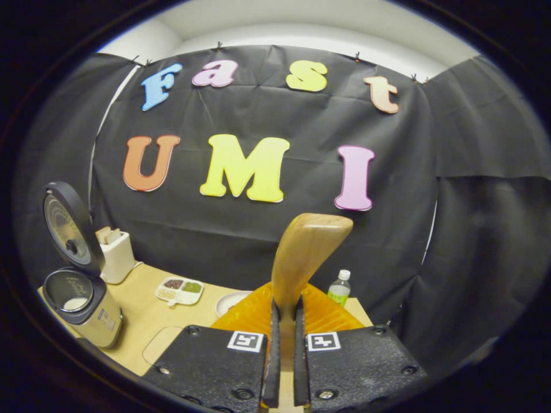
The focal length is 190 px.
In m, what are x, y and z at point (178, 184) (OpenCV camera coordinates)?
(-0.422, -0.107, 0.721)

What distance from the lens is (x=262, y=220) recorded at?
2.447 ft

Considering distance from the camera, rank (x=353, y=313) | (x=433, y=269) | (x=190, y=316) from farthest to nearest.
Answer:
1. (x=433, y=269)
2. (x=353, y=313)
3. (x=190, y=316)

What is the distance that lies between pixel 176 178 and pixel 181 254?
1.259ft

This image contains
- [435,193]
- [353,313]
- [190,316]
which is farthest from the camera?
[435,193]

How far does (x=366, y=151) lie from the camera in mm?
695

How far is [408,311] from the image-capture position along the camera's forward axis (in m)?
0.637

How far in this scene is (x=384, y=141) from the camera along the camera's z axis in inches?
26.57

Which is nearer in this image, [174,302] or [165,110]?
[174,302]

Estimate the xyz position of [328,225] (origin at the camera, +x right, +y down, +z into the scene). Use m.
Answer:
(0.025, 0.010, 0.086)

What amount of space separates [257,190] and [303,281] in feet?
2.176

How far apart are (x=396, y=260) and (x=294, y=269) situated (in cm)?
86.3

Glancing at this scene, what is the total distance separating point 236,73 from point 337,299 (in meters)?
1.103

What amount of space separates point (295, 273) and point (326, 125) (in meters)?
0.785

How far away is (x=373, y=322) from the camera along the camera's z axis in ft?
2.431

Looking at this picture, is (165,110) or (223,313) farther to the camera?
(165,110)

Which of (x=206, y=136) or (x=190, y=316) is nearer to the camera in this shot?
(x=190, y=316)

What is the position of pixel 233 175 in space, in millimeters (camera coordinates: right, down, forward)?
(-172, -144, 735)

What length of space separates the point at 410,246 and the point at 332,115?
777 millimetres

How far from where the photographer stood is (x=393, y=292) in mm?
714

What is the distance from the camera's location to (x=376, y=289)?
28.47 inches

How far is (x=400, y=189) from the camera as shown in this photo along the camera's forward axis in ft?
2.263

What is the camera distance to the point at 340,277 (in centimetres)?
44.2
